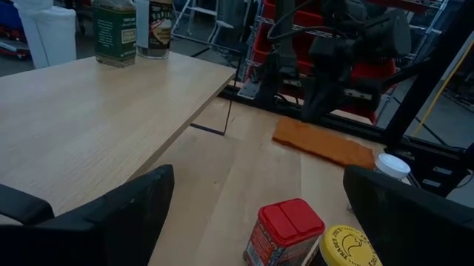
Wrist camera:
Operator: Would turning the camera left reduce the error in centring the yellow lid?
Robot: no
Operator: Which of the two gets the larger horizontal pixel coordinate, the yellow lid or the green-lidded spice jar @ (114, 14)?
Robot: the yellow lid
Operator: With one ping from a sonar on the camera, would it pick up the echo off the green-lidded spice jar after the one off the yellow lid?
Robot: yes
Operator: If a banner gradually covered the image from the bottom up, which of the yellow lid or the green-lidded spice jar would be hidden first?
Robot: the yellow lid
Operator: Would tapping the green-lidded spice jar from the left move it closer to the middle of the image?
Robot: yes
